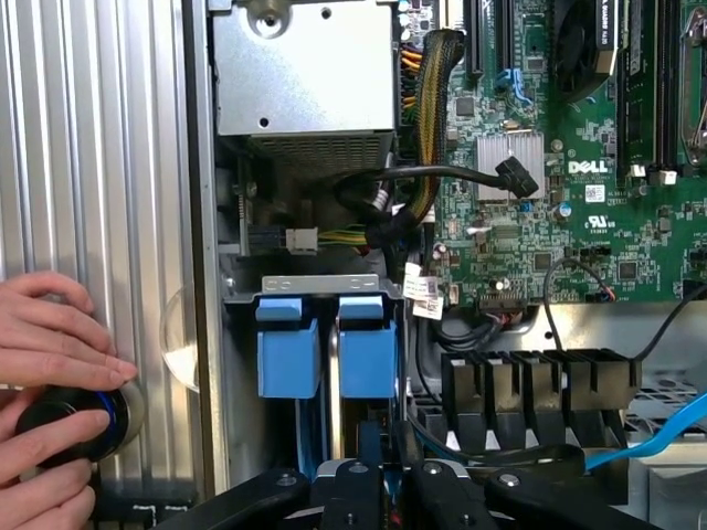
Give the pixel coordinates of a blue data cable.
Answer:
(660,441)

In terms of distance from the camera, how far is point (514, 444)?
22.3 centimetres

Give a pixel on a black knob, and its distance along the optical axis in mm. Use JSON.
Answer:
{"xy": [87, 403], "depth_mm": 294}

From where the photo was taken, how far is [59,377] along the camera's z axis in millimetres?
273

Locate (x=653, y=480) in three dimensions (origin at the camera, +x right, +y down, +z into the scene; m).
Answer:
(0.155, 0.108, 0.221)

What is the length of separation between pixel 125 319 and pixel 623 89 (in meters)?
0.39

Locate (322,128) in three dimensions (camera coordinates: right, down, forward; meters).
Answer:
(-0.011, -0.050, 0.153)

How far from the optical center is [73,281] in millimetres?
319

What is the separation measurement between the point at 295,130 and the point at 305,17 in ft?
0.13

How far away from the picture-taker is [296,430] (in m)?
0.20

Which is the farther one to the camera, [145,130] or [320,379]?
[145,130]

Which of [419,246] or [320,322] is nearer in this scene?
[320,322]

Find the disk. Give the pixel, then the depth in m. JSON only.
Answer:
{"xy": [366, 362], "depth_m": 0.167}

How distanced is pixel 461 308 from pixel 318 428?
0.513 feet

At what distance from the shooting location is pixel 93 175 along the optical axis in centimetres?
32.9

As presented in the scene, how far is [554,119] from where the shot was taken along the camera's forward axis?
294mm

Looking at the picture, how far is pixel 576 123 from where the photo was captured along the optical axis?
29.4 centimetres

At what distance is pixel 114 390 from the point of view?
0.31 m

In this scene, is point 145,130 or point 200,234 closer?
point 200,234

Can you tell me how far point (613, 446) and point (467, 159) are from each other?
0.628 feet
